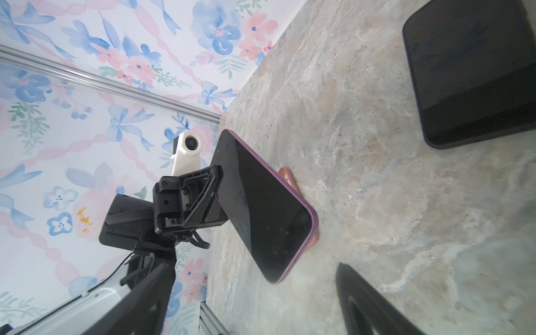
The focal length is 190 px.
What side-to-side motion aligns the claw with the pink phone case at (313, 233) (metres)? right: 0.041 m
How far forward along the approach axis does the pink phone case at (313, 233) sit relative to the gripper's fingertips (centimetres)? 3.2 cm
